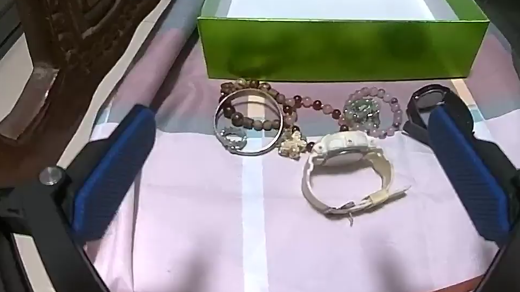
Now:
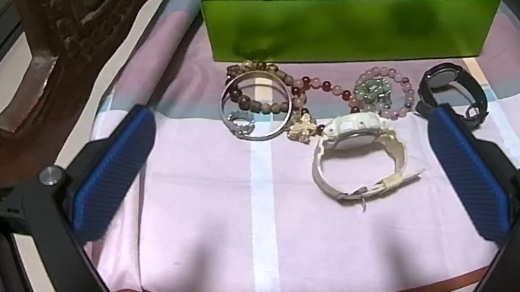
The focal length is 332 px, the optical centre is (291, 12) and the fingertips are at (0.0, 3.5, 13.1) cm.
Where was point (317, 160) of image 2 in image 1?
[307, 175]
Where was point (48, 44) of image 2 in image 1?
[50, 56]
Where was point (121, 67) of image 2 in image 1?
[119, 80]
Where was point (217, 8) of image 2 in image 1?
[213, 27]
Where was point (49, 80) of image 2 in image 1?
[51, 91]
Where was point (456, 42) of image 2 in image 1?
[445, 64]
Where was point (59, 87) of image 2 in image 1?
[60, 98]
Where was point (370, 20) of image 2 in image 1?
[361, 42]
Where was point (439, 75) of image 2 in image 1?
[427, 96]
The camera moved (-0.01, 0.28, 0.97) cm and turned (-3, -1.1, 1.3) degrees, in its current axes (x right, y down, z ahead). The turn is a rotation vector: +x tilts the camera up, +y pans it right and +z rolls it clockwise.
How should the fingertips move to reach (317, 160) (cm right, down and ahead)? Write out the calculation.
In image 1: (307, 175)
Lens distortion: too large to triangulate
Depth ~ 21.1 cm
Right of the camera ~ 1.8 cm
Down from the camera ~ 10.2 cm
From the fingertips = (right, down, depth) - fingertips = (1.8, 10.2, 21.1) - (0.0, 3.5, 13.1) = (1.8, 6.7, 8.0) cm
Between the fingers? no
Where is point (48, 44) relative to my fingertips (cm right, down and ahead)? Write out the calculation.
In image 1: (50, 56)
Lens distortion: large, but it mostly cancels out here
Corrected for the turn = (50, 56) rotated by (3, 1.1, -1.3) degrees = (62, 43)
Parallax in x = 62 - 48 = 14 px
Pixels from centre = 62 - 291 = -229 px
Depth = (focal length * move right - pixels from centre * move ahead) / parallax = (332 * (-0.01) - (-229) * 0.97) / 14 = (-3.32 - (-222.13)) / 14 = 218.81 / 14 = 15.6 cm
Right of the camera ~ -14.3 cm
Down from the camera ~ 1.9 cm
From the fingertips = (right, down, depth) - fingertips = (-14.3, 1.9, 15.6) - (0.0, 3.5, 13.1) = (-14.3, -1.6, 2.5) cm
Between the fingers? no
